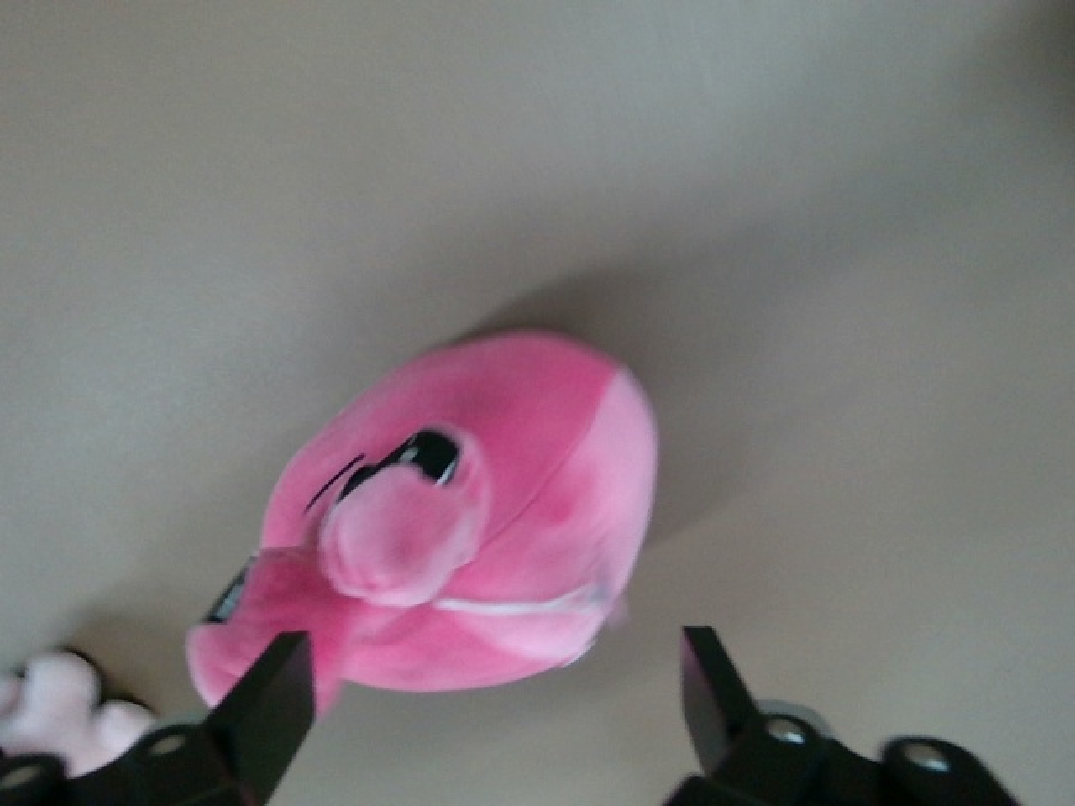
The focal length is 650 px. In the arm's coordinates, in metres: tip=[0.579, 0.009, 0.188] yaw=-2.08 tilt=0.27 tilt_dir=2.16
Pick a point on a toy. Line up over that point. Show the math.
Toy: pixel (454, 533)
Spot straight below the gripper: (531, 515)
Offset right in the picture ≈ -0.021 m
Offset up in the picture ≈ 0.005 m, after correcting for the viewing angle (in raw pixels, the point is below the landing spot)
Picture right, in the arm's axes = (cos(yaw), sin(yaw)) = (cos(-2.08), sin(-2.08)) = (-0.487, -0.873)
Picture up, in the arm's axes = (-sin(yaw), cos(yaw)) = (0.873, -0.487)
Move = offset right × picture right + offset up × picture up = -0.021 × (-0.487, -0.873) + 0.005 × (0.873, -0.487) = (0.015, 0.016) m
New position = tip + move = (0.579, 0.009) + (0.015, 0.016) = (0.594, 0.025) m
Length of the move = √(0.015² + 0.016²) = 0.022 m
Already lined up (within 0.02 m)? 0.022 ≥ 0.02, so no
